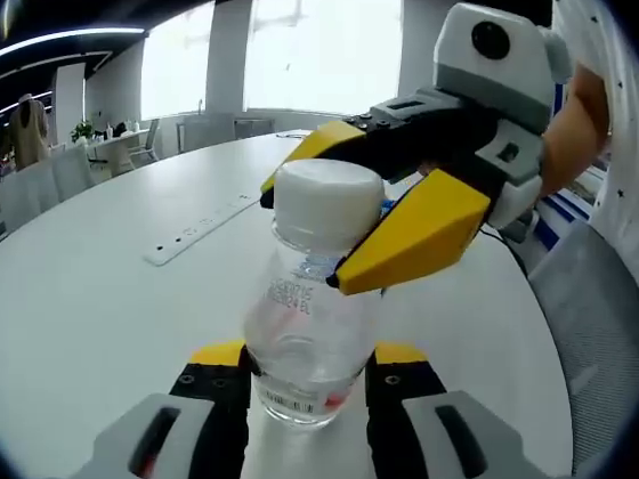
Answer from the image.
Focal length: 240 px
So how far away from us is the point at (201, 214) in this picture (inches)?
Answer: 16.2 inches
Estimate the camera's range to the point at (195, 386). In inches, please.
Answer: 2.6 inches
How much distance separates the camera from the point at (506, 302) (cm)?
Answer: 27.4 centimetres
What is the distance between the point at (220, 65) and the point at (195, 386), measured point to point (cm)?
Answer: 333.4 centimetres
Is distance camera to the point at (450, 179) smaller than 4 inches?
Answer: yes
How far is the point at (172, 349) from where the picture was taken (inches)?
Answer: 7.0 inches
